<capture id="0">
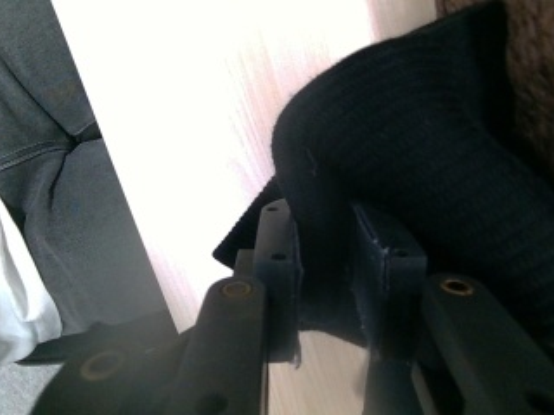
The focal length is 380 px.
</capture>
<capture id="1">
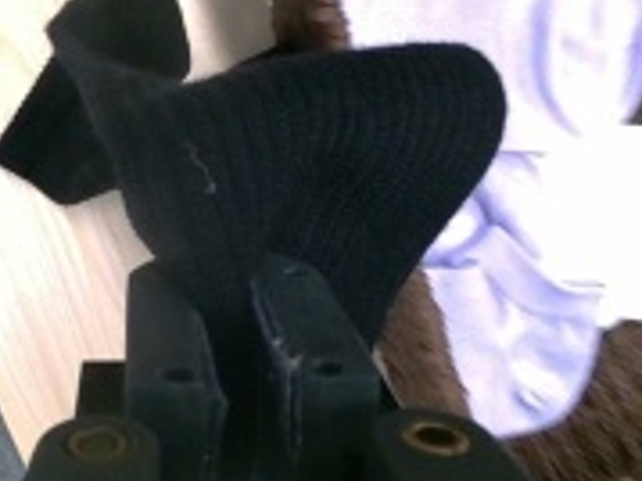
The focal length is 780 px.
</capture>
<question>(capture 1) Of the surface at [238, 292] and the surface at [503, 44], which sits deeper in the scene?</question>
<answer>The surface at [503, 44].</answer>
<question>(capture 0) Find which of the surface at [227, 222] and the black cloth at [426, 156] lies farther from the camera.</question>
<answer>The surface at [227, 222].</answer>
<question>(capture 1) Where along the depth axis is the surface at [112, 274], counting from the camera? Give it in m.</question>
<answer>0.345 meters.</answer>
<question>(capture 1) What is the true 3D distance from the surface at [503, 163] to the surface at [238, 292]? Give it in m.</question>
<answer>0.246 meters.</answer>
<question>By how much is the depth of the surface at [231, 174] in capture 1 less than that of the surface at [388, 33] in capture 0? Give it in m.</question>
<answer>0.059 meters.</answer>
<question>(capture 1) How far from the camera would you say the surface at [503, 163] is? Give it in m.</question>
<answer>0.335 meters.</answer>
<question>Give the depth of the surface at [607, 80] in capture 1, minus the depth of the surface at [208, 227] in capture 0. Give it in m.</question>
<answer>0.125 meters.</answer>
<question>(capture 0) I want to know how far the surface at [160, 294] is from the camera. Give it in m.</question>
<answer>0.351 meters.</answer>
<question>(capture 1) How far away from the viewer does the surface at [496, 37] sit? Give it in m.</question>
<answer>0.336 meters.</answer>
